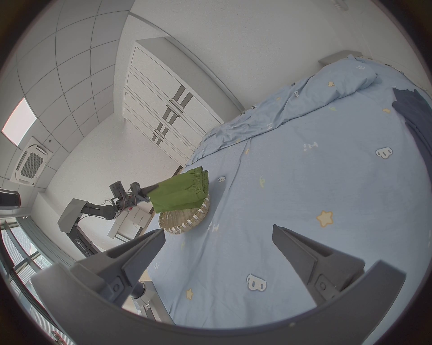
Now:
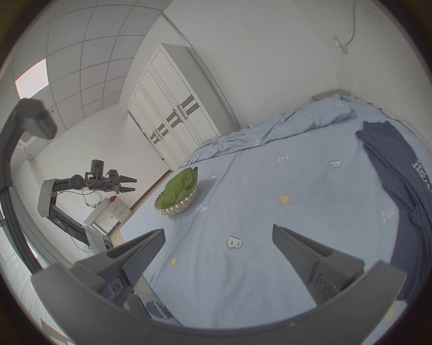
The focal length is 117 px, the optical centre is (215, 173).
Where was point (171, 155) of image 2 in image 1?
[177, 153]
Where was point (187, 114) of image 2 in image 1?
[183, 107]
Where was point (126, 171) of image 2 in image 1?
[138, 177]
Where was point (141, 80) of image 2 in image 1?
[126, 84]
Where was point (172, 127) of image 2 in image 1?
[170, 123]
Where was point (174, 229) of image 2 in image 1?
[186, 252]
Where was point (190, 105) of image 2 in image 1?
[182, 96]
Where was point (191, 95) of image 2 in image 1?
[181, 85]
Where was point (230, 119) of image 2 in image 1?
[231, 102]
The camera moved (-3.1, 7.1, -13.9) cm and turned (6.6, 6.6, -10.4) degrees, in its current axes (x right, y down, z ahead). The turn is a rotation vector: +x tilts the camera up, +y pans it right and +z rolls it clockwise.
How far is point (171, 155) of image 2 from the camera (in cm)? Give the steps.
Match in image 1: (177, 153)
Lens distortion: small
With the camera's turn undone = (177, 153) rotated by (-6.6, -6.6, 10.4) degrees = (166, 158)
Shift in x = 166 − 171 = -5 px, too small to triangulate
Depth by eye ≈ 229.9 cm
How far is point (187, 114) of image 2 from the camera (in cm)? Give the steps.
Match in image 1: (183, 107)
Lens distortion: too large to triangulate
Depth by eye ≈ 148.5 cm
